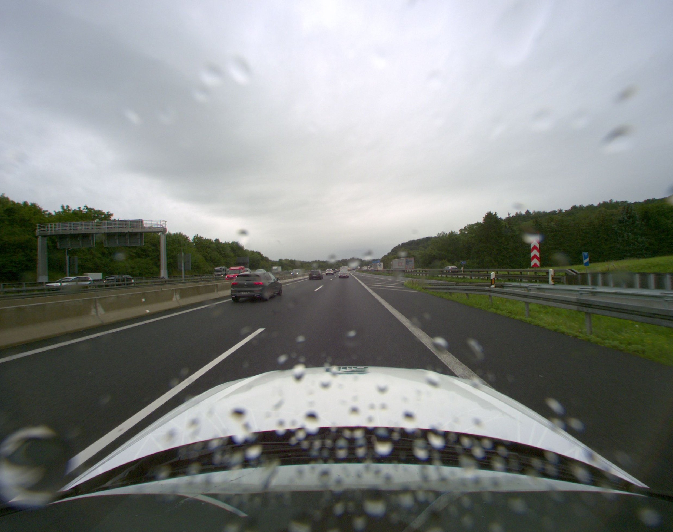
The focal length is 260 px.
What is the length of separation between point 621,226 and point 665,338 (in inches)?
3488

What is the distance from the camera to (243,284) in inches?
456

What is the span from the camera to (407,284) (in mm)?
22341

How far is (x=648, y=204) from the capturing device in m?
76.4

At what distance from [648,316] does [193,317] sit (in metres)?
11.2

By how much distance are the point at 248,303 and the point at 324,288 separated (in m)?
8.88

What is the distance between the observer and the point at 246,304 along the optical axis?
38.3 ft

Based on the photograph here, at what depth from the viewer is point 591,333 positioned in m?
5.53

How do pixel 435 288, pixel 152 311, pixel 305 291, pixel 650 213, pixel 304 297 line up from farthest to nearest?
pixel 650 213, pixel 305 291, pixel 435 288, pixel 304 297, pixel 152 311

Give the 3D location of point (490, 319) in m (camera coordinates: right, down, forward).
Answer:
(4.47, 1.54, 7.49)

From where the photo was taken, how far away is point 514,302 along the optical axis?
391 inches

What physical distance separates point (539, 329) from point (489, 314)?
212 centimetres

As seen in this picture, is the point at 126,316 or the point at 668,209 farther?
the point at 668,209

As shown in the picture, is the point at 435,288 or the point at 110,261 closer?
the point at 435,288

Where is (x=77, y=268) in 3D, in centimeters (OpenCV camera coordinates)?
(-3895, 36, 4059)

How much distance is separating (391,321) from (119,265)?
199 feet

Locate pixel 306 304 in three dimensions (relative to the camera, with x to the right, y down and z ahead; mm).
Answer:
(-1264, 1650, 11353)

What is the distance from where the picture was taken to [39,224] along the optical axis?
40.9 meters

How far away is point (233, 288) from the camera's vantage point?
1166 centimetres

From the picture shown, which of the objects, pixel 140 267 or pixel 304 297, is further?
pixel 140 267

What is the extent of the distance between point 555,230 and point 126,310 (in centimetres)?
9382

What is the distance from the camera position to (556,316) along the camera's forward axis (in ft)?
24.1

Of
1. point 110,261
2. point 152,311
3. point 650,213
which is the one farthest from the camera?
point 650,213
